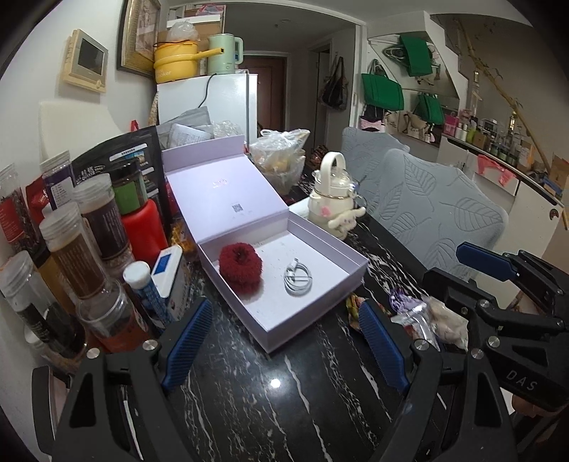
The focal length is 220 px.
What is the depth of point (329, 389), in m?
0.233
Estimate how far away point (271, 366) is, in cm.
26.1
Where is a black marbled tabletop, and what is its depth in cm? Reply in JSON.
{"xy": [270, 384], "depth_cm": 23.9}
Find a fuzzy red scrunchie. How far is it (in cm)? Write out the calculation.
Position in the image: (240, 267)
Endpoints: (219, 270), (262, 268)
Apparent size = sqrt((262 - 219)**2 + (270 - 268)**2) = 43 px
Real size ~ 7.1 cm
Depth = focal length * real size / apparent size = 220 * 7.1 / 43 = 36.3 cm
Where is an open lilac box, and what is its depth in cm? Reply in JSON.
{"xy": [341, 284], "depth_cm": 32.5}
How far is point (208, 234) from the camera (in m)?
0.396
